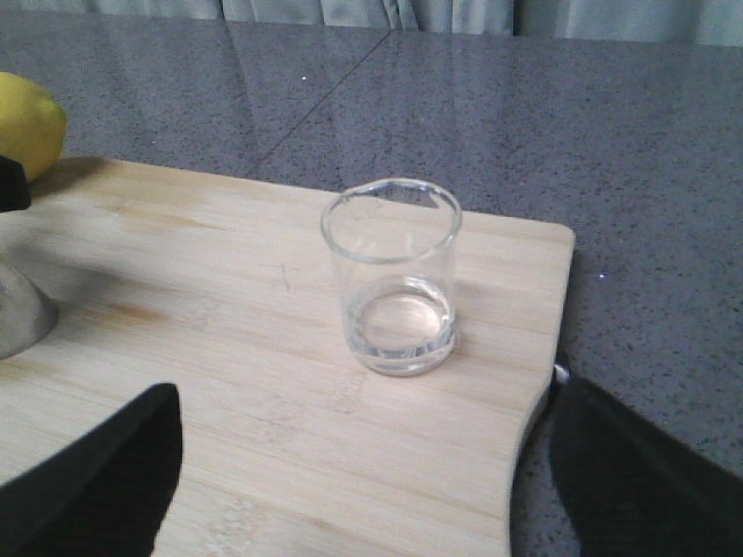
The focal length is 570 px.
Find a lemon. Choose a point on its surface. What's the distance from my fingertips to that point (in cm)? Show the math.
Where the fingertips would meet: pixel (379, 420), depth ≈ 11.7 cm
Lemon: pixel (31, 118), depth ≈ 31.7 cm
Ahead = object depth - fingertip depth = 31.7 - 11.7 = 20.0 cm
Right of the fingertips ≈ -19.1 cm
Down from the fingertips ≈ -11.3 cm
Distance = √(ahead² + right² + down²) = √(20.0² + (-19.1)² + (-11.3)²) = 29.9 cm
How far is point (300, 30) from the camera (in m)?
0.60
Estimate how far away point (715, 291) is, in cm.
26.4
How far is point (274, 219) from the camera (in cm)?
30.3
